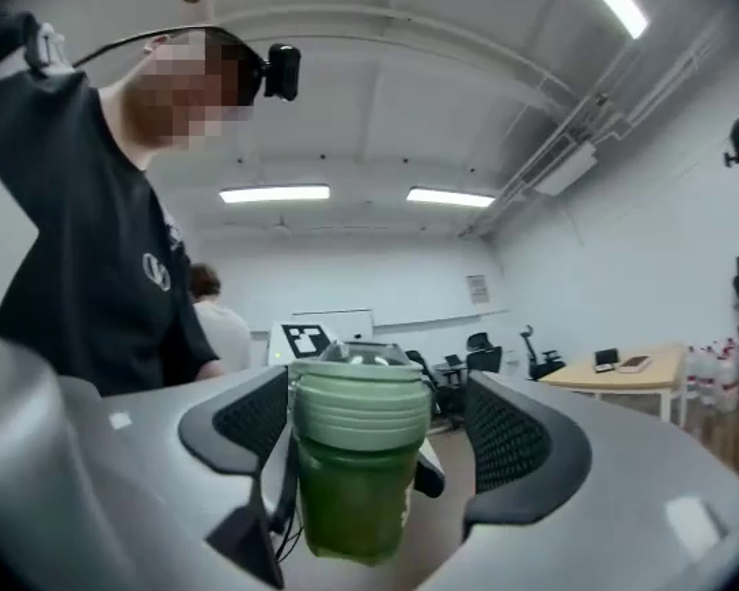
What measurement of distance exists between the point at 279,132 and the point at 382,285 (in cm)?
269.4

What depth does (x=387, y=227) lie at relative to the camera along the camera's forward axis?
3567 millimetres

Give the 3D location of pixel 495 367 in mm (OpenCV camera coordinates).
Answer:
(1352, 808, 1987)

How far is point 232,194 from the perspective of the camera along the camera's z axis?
1.918m

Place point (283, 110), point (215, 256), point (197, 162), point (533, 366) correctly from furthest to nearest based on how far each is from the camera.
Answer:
point (215, 256) → point (533, 366) → point (197, 162) → point (283, 110)

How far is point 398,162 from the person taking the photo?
240.0 centimetres

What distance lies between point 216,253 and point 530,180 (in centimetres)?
513.4

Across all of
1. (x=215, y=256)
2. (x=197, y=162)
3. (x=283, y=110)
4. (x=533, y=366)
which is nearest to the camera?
(x=283, y=110)

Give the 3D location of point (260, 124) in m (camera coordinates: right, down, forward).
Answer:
(-1.236, -1.864, 1.659)

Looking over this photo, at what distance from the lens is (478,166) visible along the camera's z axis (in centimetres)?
245.9

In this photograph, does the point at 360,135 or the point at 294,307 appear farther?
the point at 294,307

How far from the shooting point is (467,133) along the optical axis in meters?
1.949

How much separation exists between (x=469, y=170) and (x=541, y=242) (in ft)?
5.772

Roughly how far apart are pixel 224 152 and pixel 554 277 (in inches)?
201.65

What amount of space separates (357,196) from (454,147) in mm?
1586

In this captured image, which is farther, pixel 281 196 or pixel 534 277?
pixel 534 277

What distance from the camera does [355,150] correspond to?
218.1 cm

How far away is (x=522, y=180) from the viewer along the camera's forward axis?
2131 mm

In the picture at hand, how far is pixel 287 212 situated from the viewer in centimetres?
315.6

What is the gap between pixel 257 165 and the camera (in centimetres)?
211.8

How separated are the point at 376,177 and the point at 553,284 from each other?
10.811ft

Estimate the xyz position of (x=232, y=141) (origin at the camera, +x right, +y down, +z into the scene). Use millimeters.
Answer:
(-1660, -1791, 1786)

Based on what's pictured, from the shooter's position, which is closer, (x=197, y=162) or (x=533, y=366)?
(x=197, y=162)
